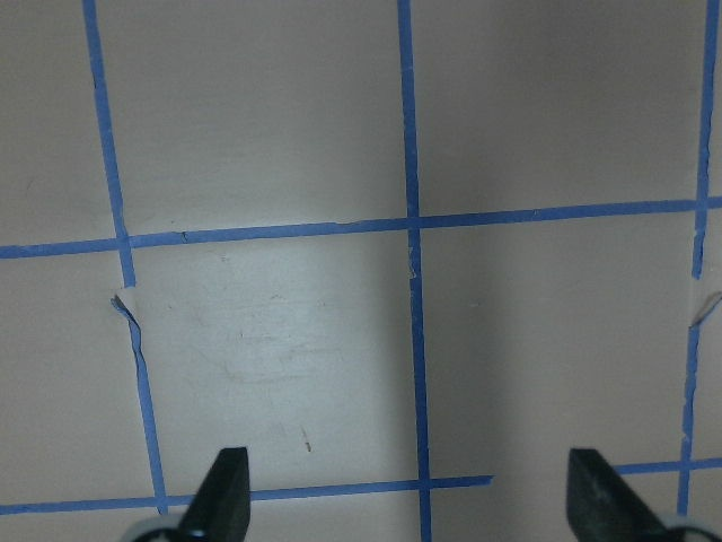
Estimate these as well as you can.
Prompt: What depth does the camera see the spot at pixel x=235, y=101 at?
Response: approx. 411 millimeters

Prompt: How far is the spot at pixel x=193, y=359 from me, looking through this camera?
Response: approx. 450 millimeters

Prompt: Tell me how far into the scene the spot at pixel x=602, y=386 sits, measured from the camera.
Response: approx. 464 millimeters

